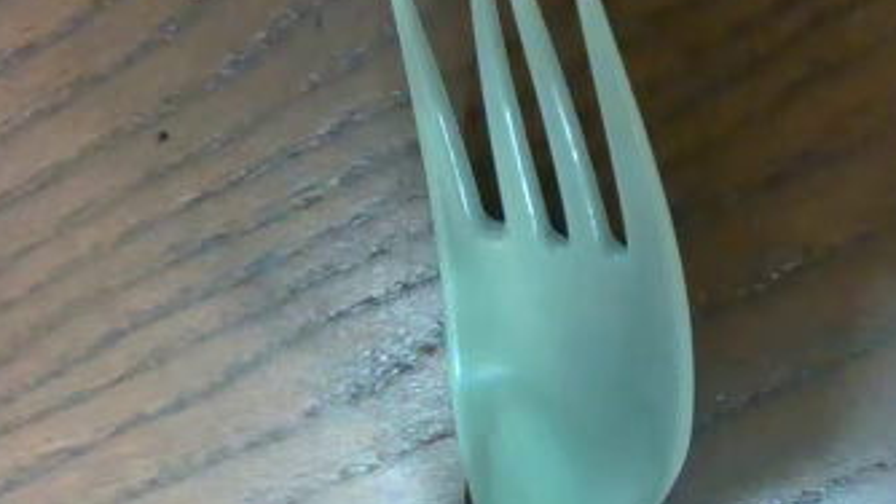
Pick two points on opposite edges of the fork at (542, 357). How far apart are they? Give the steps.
Physical span ~ 2.4 cm
Edges: (453, 368), (690, 339)
Apparent span = sqrt((690 - 453)**2 + (368 - 339)**2) = 239 px
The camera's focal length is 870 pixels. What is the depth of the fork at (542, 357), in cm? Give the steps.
Depth = focal length * physical span / apparent span = 870 * 2.4 / 239 = 8.7 cm
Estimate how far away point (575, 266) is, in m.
0.081
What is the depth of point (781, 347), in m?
0.082
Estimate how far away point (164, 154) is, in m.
0.086
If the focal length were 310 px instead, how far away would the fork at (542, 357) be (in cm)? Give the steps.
Depth = focal length * physical span / apparent span = 310 * 2.4 / 239 = 3.1 cm
